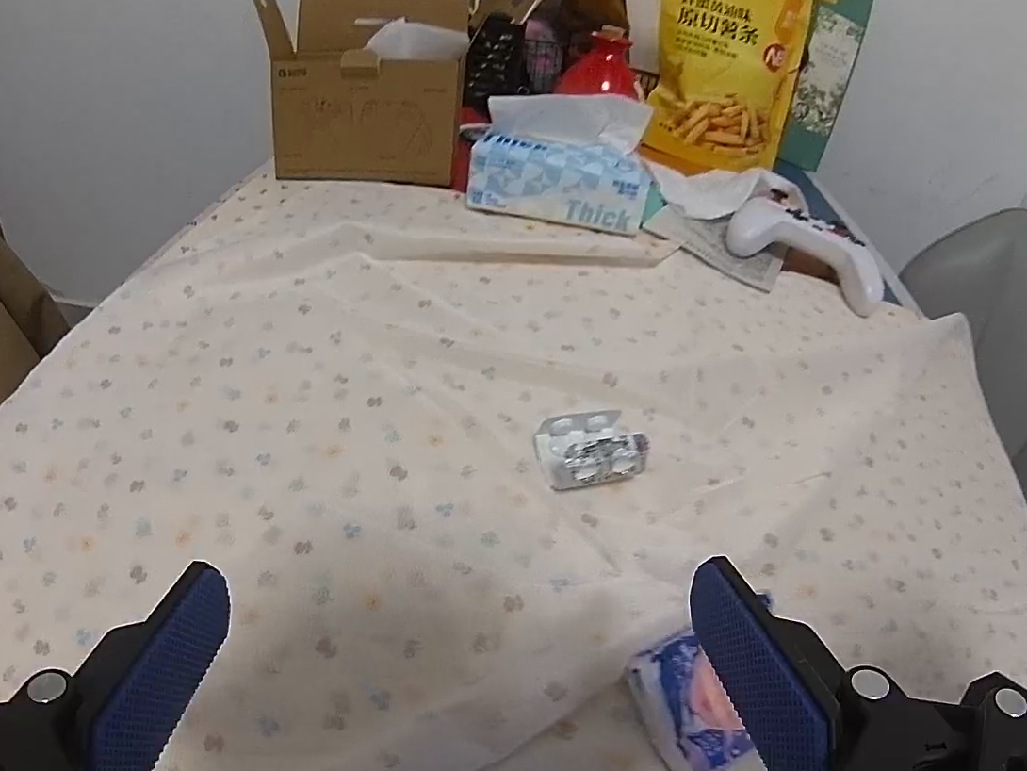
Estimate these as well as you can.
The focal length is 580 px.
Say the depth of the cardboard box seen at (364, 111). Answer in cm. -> 43.4 cm.
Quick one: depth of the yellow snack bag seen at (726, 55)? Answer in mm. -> 529 mm.
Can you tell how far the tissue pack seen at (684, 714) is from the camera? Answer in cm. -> 17.0 cm.
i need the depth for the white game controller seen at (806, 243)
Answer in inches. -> 16.7 in.
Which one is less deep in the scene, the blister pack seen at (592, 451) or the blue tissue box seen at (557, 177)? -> The blister pack.
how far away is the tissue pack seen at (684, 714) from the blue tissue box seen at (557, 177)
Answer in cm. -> 36.6 cm.
